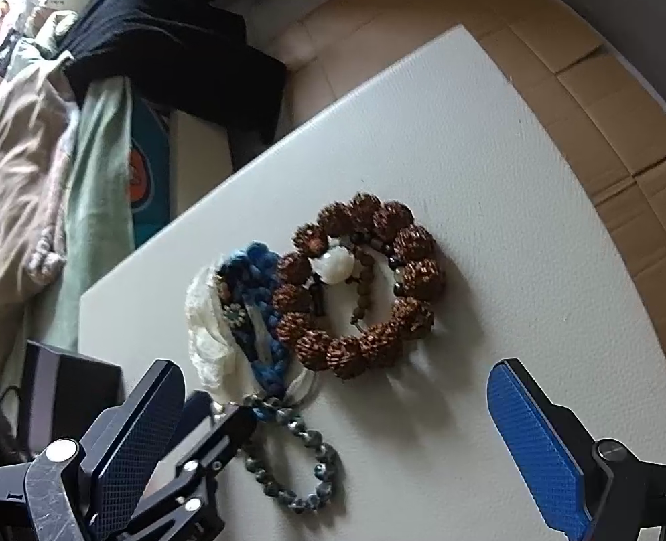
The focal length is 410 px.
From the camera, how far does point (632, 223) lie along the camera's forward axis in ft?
1.626

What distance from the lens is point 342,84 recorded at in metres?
0.898

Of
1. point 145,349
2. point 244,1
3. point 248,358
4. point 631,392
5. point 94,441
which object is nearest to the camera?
point 94,441

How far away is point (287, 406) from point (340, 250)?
89 millimetres

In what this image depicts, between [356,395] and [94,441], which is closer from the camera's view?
[94,441]

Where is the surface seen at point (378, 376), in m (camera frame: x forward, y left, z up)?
(0.191, -0.021, -0.050)

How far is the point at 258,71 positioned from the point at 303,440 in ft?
3.130

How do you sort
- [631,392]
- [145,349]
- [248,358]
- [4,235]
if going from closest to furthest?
[631,392]
[248,358]
[145,349]
[4,235]

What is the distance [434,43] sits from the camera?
0.720 ft

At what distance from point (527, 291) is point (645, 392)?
6.7cm

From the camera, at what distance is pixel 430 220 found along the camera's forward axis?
19.6 centimetres

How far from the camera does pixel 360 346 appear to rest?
0.177m

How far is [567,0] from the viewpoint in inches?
23.85

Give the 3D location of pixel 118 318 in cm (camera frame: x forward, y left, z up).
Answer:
(33.4, 19.2, -4.5)

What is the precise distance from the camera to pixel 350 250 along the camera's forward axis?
0.664 ft

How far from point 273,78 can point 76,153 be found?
584mm

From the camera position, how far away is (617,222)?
510mm

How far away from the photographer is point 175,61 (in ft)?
2.392

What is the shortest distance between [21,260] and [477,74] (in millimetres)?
563

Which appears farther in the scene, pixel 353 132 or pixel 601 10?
pixel 601 10

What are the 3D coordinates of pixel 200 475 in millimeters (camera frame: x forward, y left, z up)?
(170, 62, -96)

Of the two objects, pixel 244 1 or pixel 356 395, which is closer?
pixel 356 395

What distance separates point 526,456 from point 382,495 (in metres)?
0.108
